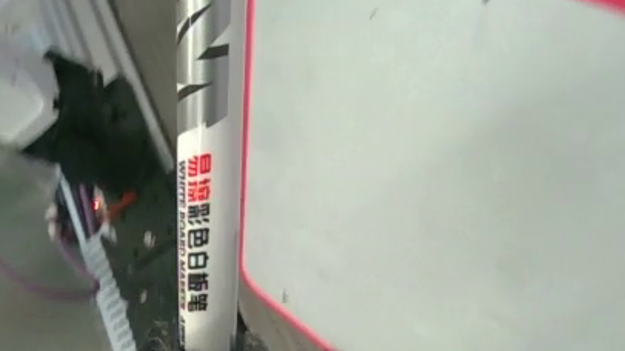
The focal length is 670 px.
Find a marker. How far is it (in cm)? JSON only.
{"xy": [208, 31], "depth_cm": 9.4}
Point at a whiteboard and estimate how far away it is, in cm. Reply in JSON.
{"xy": [567, 191], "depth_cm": 28.7}
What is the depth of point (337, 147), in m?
0.383
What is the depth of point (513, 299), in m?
0.339
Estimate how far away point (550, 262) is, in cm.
31.2
